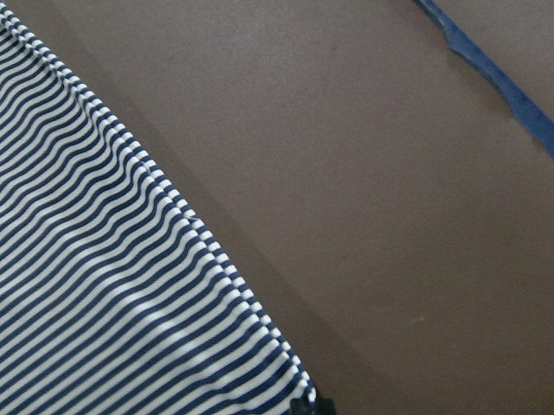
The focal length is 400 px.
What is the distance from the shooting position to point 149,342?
0.567ft

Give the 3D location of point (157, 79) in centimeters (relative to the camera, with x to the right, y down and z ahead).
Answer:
(-6.2, -6.5, 20.4)

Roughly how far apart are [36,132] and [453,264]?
21.1 centimetres

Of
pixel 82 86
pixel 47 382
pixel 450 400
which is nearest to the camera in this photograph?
pixel 450 400

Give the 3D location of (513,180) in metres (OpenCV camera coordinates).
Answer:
(0.097, -0.011, 0.164)

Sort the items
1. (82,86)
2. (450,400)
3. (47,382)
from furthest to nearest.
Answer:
(82,86)
(47,382)
(450,400)

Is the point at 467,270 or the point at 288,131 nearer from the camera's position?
the point at 467,270

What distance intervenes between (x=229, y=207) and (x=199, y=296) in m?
0.04

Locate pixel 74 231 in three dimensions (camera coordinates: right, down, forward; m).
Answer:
(-0.098, 0.012, 0.193)

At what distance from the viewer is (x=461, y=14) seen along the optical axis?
18.0 centimetres

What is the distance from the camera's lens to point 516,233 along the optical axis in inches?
6.31

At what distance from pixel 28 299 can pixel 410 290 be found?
176 mm

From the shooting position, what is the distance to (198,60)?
202mm

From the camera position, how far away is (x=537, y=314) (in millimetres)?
154

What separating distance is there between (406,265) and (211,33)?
0.15m

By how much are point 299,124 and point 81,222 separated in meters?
0.12

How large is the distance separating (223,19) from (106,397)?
18.7 centimetres

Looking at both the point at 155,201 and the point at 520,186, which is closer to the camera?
the point at 520,186

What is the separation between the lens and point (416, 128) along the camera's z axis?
17.5 cm

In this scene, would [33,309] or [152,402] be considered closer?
[152,402]

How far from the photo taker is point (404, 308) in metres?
0.16

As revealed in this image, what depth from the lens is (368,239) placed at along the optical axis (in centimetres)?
17.1

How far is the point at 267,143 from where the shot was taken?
0.615ft
